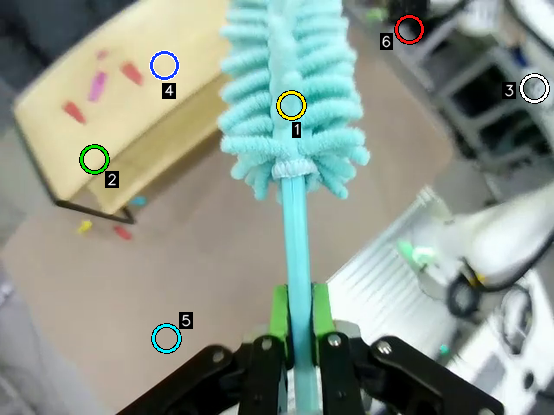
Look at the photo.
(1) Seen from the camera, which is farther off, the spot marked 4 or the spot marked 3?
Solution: The spot marked 3
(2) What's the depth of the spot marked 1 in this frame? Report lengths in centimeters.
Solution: 10.8 cm
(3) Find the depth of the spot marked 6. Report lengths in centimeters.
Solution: 180.7 cm
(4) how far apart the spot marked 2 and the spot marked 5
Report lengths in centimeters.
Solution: 47.6 cm
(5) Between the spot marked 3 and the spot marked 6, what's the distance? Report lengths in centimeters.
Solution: 101.2 cm
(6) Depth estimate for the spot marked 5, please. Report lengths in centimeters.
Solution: 66.0 cm
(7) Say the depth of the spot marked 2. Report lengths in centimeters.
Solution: 35.2 cm
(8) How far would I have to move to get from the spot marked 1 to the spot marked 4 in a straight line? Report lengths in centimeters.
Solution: 35.5 cm
